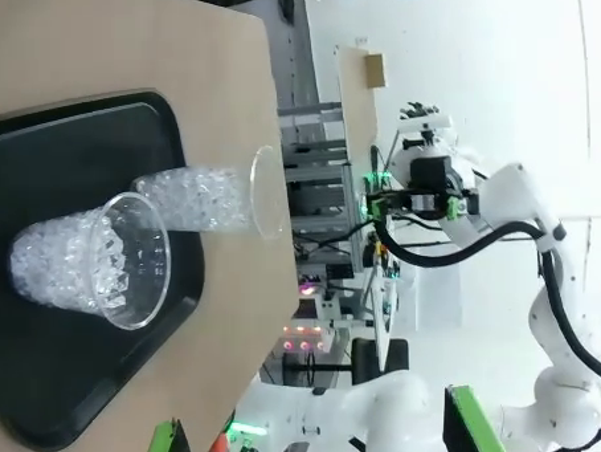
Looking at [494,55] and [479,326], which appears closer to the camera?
[494,55]

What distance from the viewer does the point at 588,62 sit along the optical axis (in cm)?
315.4

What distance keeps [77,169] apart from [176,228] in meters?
0.119

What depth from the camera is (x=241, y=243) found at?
74.3cm

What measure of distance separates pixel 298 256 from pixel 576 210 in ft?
7.993

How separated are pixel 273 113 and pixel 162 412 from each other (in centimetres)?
58.4

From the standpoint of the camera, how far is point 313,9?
12.649 feet

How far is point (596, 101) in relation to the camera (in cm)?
322.9

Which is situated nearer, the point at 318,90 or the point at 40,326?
the point at 40,326

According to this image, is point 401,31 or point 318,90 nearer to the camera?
point 401,31

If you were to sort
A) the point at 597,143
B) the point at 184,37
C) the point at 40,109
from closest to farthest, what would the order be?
1. the point at 40,109
2. the point at 184,37
3. the point at 597,143

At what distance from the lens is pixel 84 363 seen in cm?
39.1

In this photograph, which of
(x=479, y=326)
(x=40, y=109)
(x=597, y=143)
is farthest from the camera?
(x=479, y=326)

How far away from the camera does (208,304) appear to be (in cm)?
63.1

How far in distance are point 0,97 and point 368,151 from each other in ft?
8.734

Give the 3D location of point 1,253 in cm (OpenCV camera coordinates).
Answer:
(-22.5, 1.6, 31.3)

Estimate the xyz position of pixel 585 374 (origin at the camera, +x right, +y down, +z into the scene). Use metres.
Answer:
(0.488, 0.243, 0.687)

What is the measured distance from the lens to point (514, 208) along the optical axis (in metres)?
0.719

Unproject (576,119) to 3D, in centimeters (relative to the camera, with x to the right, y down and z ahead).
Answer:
(218.9, -89.9, 334.0)

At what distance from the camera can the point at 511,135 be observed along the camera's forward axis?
3.602 meters

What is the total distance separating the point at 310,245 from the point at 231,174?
8.045 feet

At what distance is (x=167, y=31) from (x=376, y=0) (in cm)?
361.3

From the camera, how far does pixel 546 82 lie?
11.005 ft
